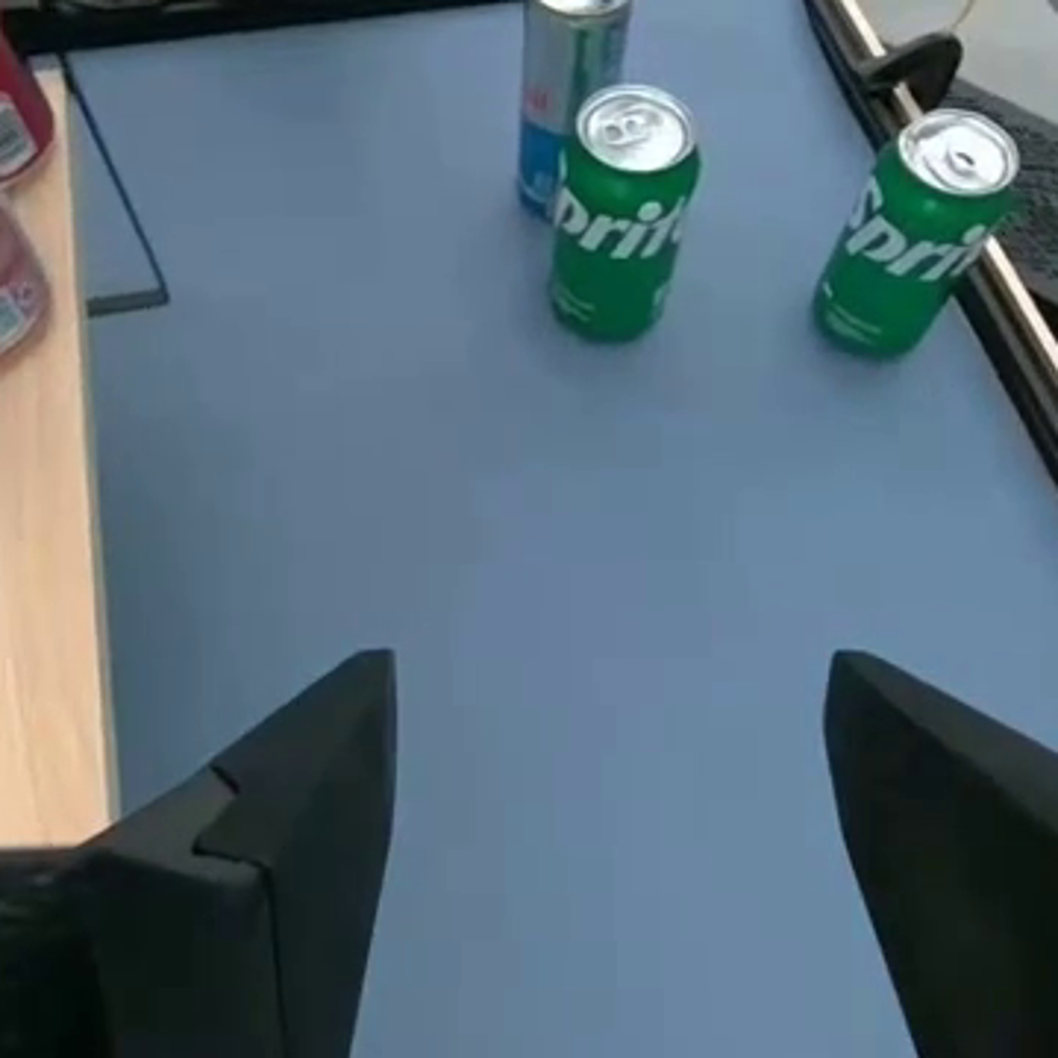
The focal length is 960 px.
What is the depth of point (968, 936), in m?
0.076
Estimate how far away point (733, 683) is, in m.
0.417
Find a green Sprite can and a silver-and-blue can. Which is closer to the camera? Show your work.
Green Sprite can: pixel (630, 157), depth ≈ 42.1 cm
Silver-and-blue can: pixel (586, 45), depth ≈ 46.4 cm
Comparison: 42.1 < 46.4
Closer: green Sprite can
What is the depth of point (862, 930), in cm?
36.5
